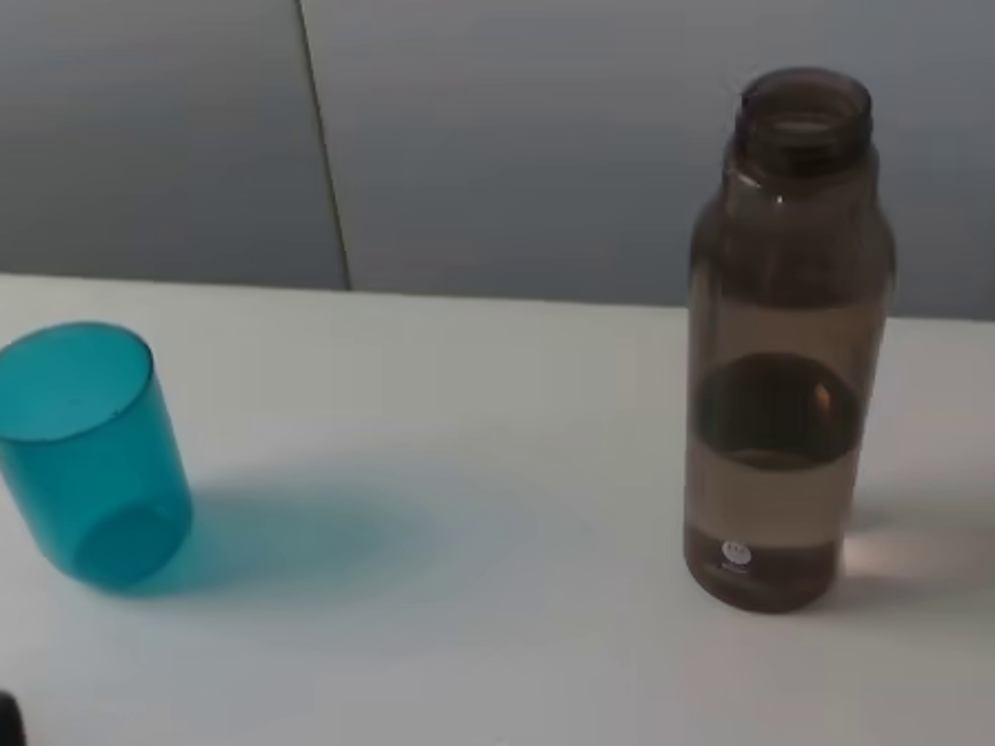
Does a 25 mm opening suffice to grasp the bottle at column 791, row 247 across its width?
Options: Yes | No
No
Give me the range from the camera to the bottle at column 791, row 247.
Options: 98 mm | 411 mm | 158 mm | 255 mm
411 mm
